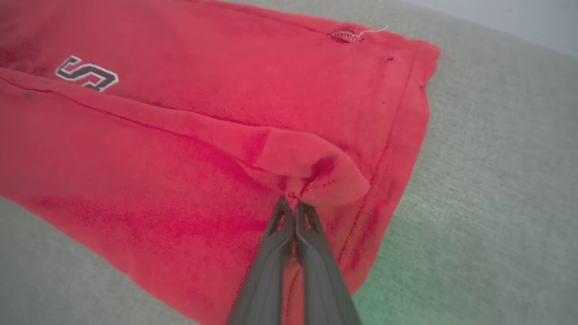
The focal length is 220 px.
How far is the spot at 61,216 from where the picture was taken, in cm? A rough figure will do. 14
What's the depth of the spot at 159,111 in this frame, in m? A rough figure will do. 0.15
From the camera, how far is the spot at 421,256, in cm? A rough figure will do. 13
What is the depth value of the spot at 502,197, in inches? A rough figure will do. 5
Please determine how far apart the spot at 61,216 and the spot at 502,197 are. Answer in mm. 285
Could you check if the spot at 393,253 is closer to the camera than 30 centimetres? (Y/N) Y.
